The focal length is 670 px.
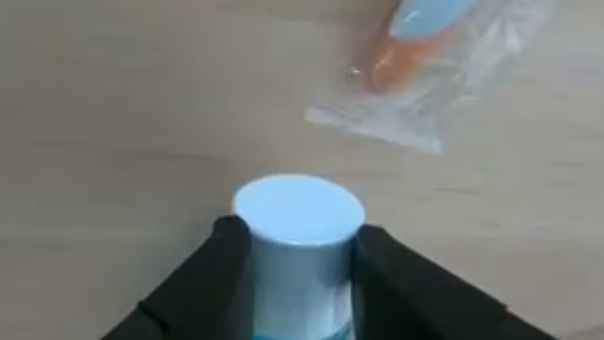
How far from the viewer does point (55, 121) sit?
108 mm

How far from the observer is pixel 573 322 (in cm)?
18.8

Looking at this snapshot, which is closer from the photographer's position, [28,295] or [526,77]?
[28,295]

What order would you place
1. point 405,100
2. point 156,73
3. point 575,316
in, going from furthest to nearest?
point 575,316 → point 405,100 → point 156,73

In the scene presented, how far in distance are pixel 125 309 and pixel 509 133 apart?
0.292ft

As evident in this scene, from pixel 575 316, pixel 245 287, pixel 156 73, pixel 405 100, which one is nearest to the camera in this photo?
pixel 245 287

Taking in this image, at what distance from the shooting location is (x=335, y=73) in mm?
126

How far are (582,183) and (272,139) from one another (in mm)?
82

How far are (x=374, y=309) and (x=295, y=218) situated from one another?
0.077 feet

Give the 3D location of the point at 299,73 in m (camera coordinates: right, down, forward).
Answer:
(-0.001, -0.018, 0.123)

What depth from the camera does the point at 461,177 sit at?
15.0 centimetres

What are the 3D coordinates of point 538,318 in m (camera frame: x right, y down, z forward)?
(0.060, 0.038, 0.181)

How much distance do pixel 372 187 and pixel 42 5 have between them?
0.243 ft

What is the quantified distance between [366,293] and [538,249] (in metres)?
0.089

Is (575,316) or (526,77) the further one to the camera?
(575,316)

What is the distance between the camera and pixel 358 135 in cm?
13.4

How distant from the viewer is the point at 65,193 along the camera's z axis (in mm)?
114

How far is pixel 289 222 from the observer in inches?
4.30

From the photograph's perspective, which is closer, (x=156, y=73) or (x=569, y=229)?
(x=156, y=73)

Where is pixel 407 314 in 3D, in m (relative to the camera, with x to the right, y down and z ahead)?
(0.012, 0.017, 0.080)

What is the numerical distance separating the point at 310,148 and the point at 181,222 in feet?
0.093

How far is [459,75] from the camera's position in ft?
0.455

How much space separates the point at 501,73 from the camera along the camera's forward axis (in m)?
0.143
